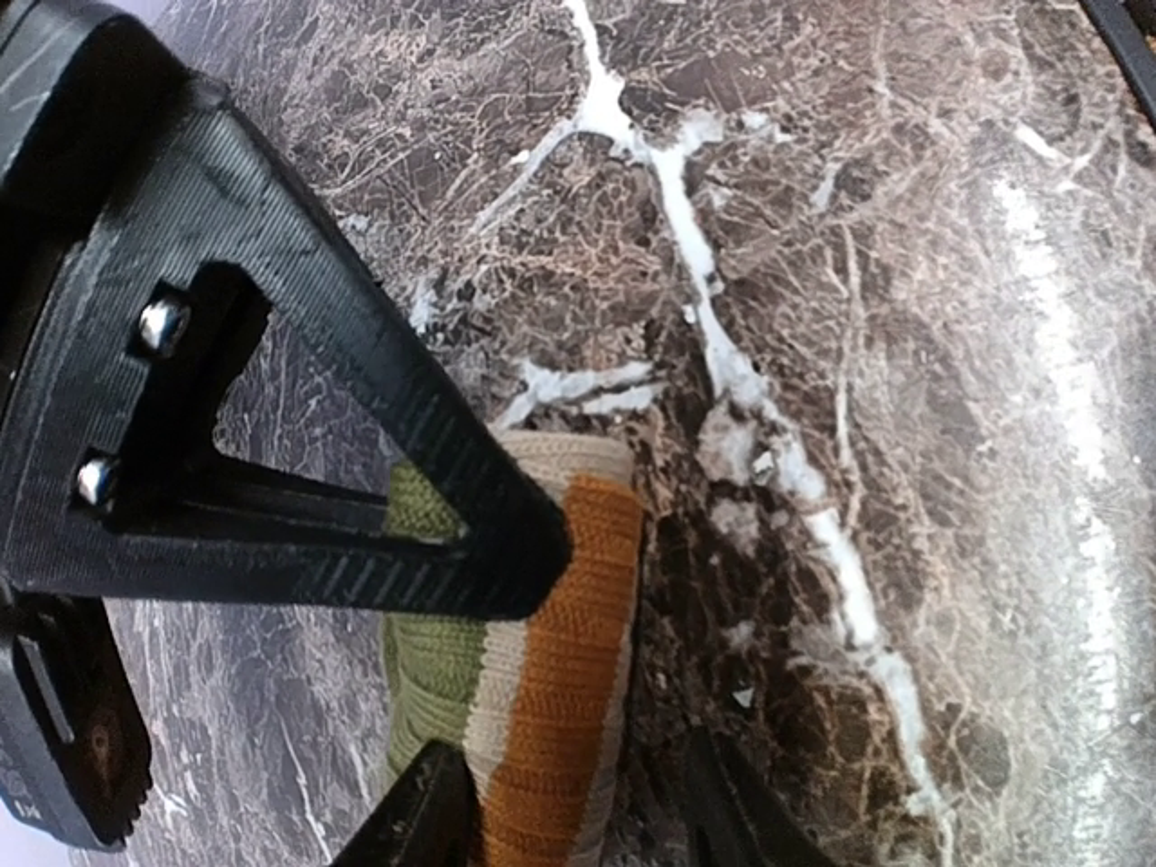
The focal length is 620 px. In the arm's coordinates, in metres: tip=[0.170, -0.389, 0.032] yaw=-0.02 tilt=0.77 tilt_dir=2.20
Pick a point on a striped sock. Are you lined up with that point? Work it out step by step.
Striped sock: pixel (528, 694)
Going straight down, the gripper lands at: (576, 759)
Error right in the image ≈ -0.002 m
Error up in the image ≈ 0.013 m
Image right, in the arm's axes = (cos(yaw), sin(yaw)) = (cos(-0.02), sin(-0.02)) = (1.000, -0.020)
Image up, in the arm's axes = (-sin(yaw), cos(yaw)) = (0.020, 1.000)
Move = error right · image right + error up · image up = -0.002 · (1.000, -0.020) + 0.013 · (0.020, 1.000) = (-0.002, 0.013) m
Target = tip + move = (0.170, -0.389) + (-0.002, 0.013) = (0.168, -0.376) m
Distance to move = √((-0.002)² + 0.013²) = 0.013 m
Lined up (within 0.02 m)? 0.013 < 0.02, so yes
